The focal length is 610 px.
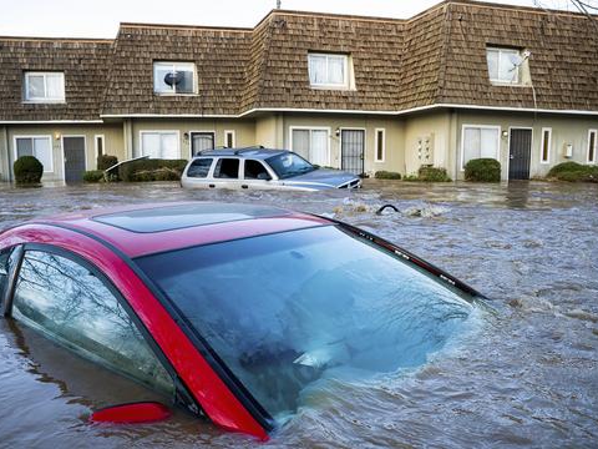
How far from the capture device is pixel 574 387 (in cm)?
272

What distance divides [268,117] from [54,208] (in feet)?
41.0

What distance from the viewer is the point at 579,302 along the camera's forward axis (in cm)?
451

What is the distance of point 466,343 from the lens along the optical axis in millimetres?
3005

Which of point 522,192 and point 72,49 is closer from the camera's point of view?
point 522,192

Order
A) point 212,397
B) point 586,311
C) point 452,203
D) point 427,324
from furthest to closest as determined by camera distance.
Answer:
point 452,203 > point 586,311 > point 427,324 > point 212,397

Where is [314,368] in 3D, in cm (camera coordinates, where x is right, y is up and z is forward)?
(6, -58, 243)

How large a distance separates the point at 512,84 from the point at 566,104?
2.12 m

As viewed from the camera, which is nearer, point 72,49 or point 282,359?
point 282,359

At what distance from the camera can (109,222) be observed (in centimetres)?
305

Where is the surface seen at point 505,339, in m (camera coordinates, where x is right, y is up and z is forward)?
(1.07, -0.60, 3.20)

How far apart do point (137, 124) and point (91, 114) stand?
9.12ft

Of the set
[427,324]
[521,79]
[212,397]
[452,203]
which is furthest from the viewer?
[521,79]

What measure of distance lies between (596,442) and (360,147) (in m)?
22.9

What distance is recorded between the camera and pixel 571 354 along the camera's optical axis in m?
3.15

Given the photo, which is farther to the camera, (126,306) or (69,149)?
(69,149)

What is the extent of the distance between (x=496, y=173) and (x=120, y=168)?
14.6m

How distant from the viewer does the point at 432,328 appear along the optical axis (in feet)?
9.81

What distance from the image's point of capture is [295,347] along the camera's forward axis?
8.08 feet

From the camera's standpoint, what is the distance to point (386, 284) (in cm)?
316

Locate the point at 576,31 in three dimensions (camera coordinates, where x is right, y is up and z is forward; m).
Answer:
(10.94, 7.61, 24.42)

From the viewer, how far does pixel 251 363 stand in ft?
7.51

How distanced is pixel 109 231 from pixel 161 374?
860 millimetres
